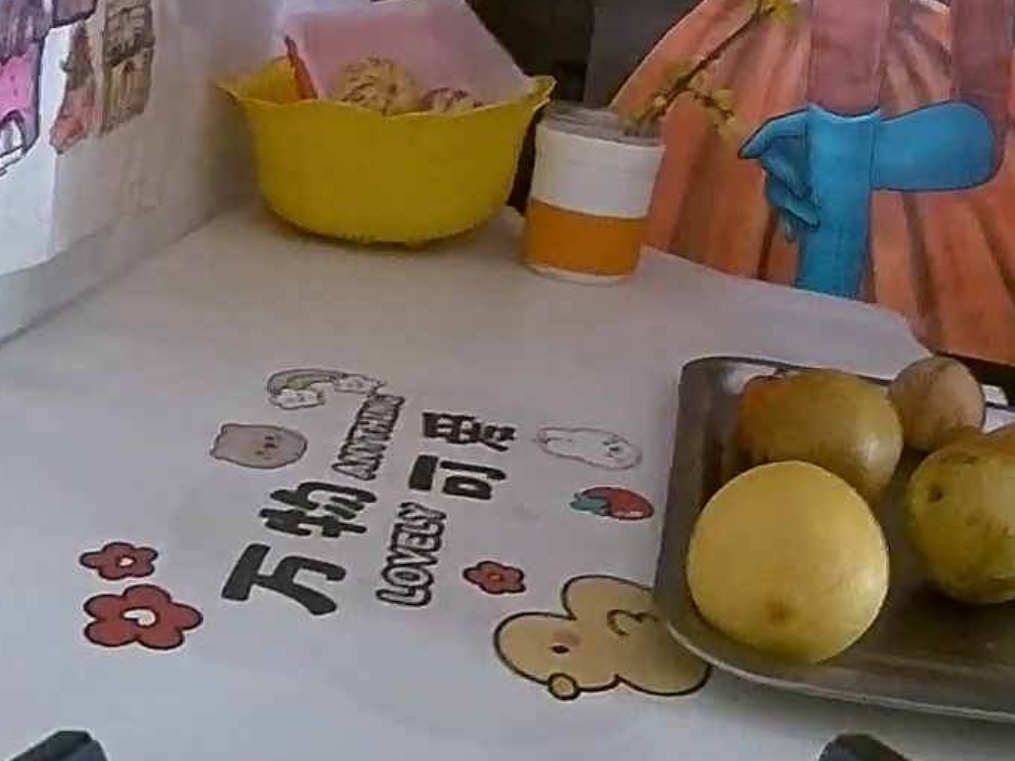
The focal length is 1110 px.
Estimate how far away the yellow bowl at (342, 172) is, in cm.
69.0
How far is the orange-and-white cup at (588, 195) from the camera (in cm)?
70.0
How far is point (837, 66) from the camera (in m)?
0.940
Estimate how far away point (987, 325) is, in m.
1.020
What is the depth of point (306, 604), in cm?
29.2
